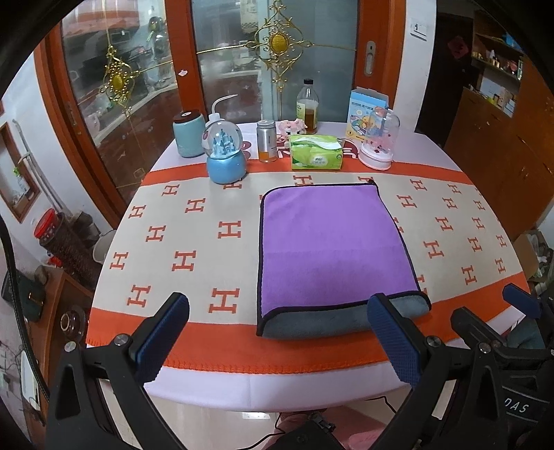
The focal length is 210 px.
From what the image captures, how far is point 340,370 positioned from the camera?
10.00 inches

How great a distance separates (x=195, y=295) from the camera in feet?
1.10

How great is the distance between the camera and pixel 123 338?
0.213ft

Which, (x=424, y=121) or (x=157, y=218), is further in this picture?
(x=424, y=121)

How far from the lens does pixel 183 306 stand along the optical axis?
0.10m

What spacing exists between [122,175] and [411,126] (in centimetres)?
155.1

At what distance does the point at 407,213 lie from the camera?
0.44m

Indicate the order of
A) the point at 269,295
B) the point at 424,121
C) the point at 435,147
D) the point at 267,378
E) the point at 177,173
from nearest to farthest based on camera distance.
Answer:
the point at 267,378, the point at 269,295, the point at 177,173, the point at 435,147, the point at 424,121

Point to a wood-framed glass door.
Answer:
[273, 58]

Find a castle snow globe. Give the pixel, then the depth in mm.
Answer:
(226, 155), 461 mm

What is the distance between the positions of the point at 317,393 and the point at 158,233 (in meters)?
0.43

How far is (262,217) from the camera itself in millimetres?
432

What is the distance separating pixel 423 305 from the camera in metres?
0.28

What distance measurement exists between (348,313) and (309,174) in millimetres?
358

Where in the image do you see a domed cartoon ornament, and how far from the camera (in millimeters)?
(379,142), 501 millimeters

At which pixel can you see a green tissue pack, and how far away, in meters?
(316, 152), 0.497 meters

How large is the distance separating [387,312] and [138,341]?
114mm

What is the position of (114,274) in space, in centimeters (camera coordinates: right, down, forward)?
(-34.4, 8.5, 35.5)

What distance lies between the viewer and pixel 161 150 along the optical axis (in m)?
0.89

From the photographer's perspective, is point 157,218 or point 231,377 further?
point 157,218

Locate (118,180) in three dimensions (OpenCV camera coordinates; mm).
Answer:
(-939, -325, 988)

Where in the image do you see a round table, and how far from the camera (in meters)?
[114, 311], 0.305 meters
